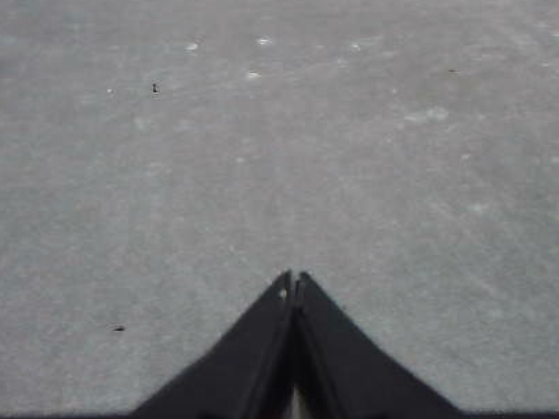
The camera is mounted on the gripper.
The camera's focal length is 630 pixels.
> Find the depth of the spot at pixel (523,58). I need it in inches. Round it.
20 inches.
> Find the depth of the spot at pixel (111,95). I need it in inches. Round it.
18 inches.
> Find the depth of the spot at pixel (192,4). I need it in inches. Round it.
25 inches.
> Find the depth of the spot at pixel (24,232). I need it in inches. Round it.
13 inches.
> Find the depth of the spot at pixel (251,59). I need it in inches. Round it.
20 inches.
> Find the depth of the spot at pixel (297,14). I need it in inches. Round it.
24 inches.
